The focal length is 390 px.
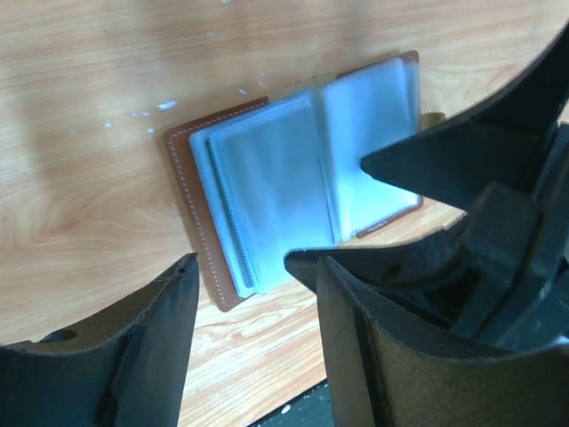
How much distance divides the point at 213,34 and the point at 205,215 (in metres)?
0.084

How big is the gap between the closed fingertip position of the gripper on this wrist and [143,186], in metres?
0.067

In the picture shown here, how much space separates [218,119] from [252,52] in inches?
1.48

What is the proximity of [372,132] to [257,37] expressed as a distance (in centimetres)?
8.6

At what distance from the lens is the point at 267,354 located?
245 millimetres

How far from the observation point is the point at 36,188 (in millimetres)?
150

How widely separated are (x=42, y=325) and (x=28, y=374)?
0.150 metres

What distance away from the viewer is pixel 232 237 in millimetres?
194

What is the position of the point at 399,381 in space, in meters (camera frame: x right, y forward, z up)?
(0.019, 0.064, -0.027)

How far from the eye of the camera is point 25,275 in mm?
156

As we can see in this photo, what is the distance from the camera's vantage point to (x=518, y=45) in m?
0.297

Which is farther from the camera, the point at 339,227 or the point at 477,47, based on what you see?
the point at 477,47

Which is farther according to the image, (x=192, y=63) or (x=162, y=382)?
(x=192, y=63)

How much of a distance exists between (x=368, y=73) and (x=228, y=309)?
0.152 metres

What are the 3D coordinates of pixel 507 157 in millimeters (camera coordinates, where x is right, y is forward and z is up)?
(98, 175, 25)

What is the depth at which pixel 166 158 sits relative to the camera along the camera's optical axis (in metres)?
0.176

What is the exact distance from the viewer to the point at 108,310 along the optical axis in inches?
3.47

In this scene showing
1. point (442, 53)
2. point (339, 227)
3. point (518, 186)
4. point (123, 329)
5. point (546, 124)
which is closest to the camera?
point (123, 329)

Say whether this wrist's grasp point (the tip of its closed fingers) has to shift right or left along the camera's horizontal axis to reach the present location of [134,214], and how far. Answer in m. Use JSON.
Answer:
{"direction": "left", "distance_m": 0.059}

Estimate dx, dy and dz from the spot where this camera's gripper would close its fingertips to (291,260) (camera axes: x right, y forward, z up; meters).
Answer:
(0.014, 0.031, -0.003)

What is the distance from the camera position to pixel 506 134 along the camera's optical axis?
169 millimetres

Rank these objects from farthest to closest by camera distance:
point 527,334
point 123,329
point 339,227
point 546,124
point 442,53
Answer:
point 442,53
point 339,227
point 546,124
point 527,334
point 123,329

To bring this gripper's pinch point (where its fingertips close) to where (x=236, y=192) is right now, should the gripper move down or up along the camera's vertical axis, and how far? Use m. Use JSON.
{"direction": "up", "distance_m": 0.029}

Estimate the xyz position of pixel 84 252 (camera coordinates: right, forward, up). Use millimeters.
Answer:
(-90, 167, -17)

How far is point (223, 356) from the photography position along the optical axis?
227 mm

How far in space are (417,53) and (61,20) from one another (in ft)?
0.648

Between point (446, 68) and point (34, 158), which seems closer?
point (34, 158)
